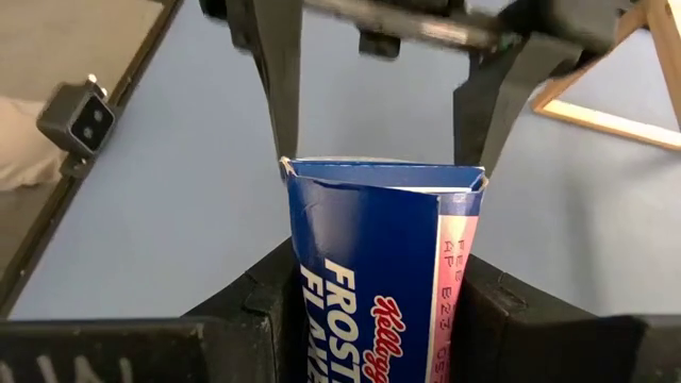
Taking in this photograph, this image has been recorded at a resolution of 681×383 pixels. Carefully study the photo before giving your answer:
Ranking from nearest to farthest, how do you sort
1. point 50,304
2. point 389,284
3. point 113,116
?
point 389,284 → point 50,304 → point 113,116

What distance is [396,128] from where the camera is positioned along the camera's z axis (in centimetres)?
39.6

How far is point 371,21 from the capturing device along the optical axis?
0.149 metres

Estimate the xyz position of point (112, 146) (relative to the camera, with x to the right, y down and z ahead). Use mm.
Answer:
(-215, -40, 327)

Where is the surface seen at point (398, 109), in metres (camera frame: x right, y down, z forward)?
(0.071, -0.094, 0.406)

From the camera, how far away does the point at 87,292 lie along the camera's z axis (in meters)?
0.281

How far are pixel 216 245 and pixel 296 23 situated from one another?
0.775 feet

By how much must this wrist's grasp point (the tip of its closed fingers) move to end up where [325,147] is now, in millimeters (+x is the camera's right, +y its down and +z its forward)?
(-24, -63, 260)

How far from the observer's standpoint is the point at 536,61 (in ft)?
0.475

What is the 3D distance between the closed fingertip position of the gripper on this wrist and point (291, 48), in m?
0.080

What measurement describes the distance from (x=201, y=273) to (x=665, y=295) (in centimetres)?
48.9

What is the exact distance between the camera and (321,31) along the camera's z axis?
1.408 ft

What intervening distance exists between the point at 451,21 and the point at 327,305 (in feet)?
0.452

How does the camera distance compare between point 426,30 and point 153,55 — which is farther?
point 153,55

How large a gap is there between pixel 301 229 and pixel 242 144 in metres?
0.299

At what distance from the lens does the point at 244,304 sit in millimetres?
63

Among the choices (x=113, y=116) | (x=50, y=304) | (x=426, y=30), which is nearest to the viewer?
(x=426, y=30)

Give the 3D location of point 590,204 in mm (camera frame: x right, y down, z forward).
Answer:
(299, 19, 406)

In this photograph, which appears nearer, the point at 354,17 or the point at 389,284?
the point at 389,284

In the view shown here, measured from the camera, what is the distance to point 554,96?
423mm

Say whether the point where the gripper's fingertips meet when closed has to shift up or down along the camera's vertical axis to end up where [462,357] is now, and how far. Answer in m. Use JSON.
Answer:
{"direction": "down", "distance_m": 0.018}

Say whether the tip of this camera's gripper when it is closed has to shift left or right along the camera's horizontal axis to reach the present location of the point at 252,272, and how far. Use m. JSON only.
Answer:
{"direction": "left", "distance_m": 0.029}

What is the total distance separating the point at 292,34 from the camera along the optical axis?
12.9 cm

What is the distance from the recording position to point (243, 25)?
13.1cm

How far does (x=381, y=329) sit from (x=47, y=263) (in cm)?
32.8

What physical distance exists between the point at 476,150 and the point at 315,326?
115 mm

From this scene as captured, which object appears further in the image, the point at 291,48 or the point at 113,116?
the point at 113,116
